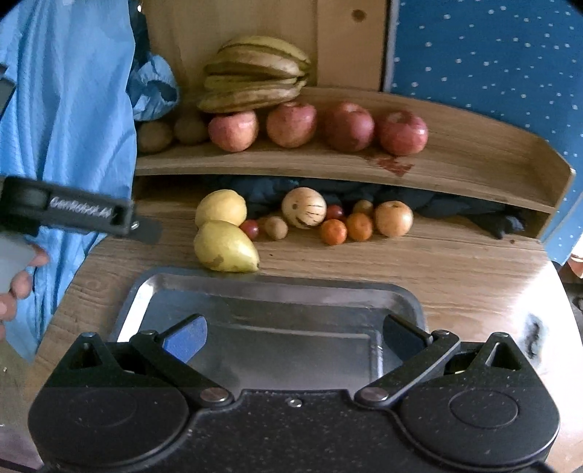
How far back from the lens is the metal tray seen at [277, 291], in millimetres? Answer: Looking through the camera, the metal tray seen at [277, 291] is about 262 mm away.
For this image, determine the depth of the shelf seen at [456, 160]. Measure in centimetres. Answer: In camera coordinates, the shelf seen at [456, 160] has a depth of 32.4 cm.
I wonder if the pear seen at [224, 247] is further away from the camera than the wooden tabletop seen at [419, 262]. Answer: No
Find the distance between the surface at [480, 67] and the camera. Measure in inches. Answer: Looking through the camera, the surface at [480, 67] is about 9.7 in away.
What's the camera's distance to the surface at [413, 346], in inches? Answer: From where the picture was taken, the surface at [413, 346] is about 3.7 in away.
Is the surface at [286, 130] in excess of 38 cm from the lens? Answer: No
